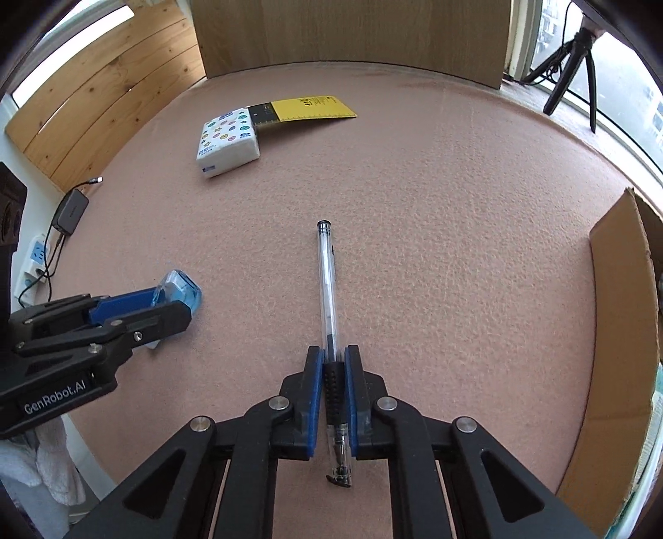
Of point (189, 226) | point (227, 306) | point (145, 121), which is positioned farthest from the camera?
point (145, 121)

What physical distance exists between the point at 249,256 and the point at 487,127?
0.255 meters

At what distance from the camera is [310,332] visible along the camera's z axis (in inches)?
5.28

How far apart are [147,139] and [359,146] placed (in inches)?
13.95

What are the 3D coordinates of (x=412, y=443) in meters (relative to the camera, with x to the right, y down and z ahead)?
(0.022, 0.044, 0.060)

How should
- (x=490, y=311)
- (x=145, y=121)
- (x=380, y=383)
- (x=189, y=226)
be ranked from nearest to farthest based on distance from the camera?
(x=380, y=383)
(x=490, y=311)
(x=189, y=226)
(x=145, y=121)

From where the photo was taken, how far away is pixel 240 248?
16.1cm

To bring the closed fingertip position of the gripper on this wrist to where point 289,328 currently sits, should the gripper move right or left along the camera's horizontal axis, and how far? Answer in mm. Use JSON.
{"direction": "left", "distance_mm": 25}

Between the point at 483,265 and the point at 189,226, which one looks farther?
the point at 189,226

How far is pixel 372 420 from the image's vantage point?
0.077m

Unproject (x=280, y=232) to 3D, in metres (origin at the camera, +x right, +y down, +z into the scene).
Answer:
(-0.034, -0.036, 0.161)

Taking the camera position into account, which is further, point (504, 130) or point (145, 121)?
point (145, 121)

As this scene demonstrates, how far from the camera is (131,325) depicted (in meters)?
0.093

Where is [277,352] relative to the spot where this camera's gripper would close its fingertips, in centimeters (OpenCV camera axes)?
(-3.0, -0.2, 0.3)

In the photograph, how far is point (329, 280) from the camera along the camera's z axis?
0.460 ft

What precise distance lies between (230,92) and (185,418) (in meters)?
0.420

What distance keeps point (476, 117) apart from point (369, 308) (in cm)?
23.7

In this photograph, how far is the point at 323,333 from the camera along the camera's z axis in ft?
0.434

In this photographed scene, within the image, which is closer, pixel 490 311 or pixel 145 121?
pixel 490 311

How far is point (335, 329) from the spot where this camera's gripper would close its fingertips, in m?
0.015

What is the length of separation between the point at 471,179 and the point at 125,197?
14.27 inches

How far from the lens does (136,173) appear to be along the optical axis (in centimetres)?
23.7

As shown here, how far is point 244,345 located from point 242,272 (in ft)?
0.152

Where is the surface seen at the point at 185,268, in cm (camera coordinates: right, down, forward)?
(-10.6, -1.4, 16.2)

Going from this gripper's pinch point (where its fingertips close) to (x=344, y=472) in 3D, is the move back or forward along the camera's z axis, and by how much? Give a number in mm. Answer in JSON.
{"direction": "back", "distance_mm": 27}

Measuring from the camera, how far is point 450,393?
112 millimetres

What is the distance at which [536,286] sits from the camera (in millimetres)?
124
